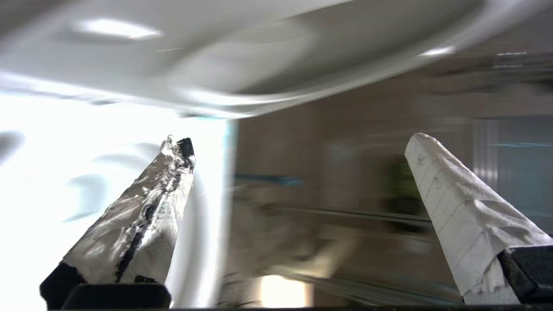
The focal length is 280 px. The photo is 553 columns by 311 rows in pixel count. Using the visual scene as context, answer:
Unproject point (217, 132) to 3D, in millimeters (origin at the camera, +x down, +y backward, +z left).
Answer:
(-54, -587, 126)

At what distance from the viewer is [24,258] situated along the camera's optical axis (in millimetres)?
307

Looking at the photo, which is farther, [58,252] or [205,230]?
[205,230]

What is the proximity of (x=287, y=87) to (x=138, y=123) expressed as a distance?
23.6 centimetres

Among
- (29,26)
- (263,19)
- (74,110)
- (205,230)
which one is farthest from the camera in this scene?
(205,230)

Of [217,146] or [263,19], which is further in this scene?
[217,146]

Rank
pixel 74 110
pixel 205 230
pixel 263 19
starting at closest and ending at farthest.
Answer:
pixel 263 19 → pixel 74 110 → pixel 205 230

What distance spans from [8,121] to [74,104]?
6.7 centimetres

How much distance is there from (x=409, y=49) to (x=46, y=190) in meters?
0.46

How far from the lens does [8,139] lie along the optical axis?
29.5cm

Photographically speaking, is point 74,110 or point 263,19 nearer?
point 263,19

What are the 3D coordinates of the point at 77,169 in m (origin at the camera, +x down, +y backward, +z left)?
(0.015, -0.354, 0.256)

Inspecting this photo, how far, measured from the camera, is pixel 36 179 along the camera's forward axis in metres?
0.32

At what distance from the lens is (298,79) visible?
0.42 m

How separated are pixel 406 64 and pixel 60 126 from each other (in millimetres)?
436

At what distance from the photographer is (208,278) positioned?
0.56 m

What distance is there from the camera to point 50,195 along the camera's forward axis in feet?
1.08

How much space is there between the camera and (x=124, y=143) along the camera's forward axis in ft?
1.33

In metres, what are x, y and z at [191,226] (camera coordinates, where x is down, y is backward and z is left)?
(0.141, -0.578, 0.181)

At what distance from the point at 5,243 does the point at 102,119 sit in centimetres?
17.4

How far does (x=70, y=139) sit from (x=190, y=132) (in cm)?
19.7

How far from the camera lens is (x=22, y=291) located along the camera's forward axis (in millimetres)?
305

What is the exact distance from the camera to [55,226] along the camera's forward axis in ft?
1.08
